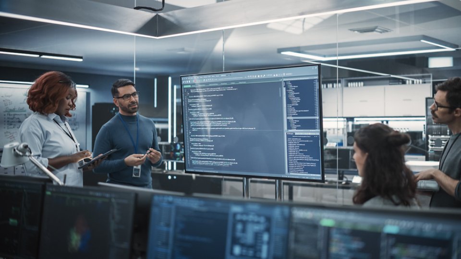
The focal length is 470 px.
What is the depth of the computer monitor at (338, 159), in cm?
405.9
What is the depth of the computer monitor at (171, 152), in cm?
491.4
